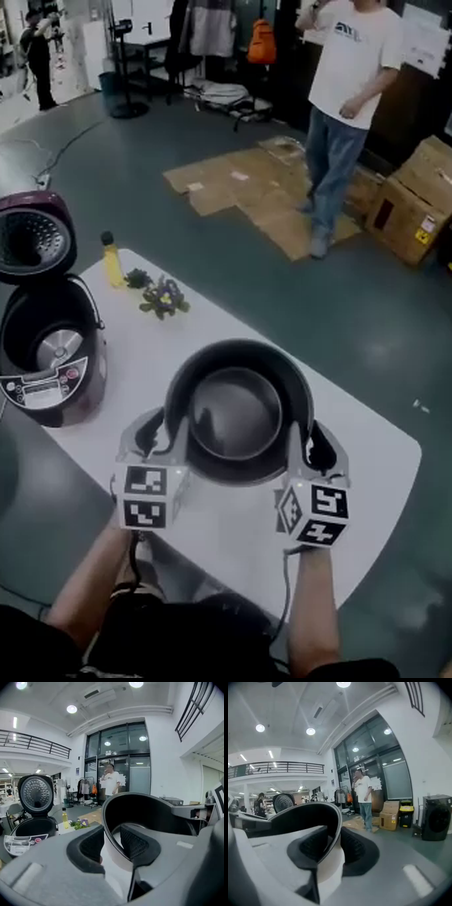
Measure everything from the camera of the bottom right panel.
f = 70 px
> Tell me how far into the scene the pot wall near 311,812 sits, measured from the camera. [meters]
0.167 m
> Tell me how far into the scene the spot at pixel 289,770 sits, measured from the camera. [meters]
3.217 m
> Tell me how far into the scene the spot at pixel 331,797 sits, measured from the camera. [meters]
4.461 m
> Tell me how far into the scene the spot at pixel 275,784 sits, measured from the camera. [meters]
3.021 m
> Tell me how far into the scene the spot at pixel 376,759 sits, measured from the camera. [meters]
2.315 m
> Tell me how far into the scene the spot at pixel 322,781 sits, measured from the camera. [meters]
5.073 m
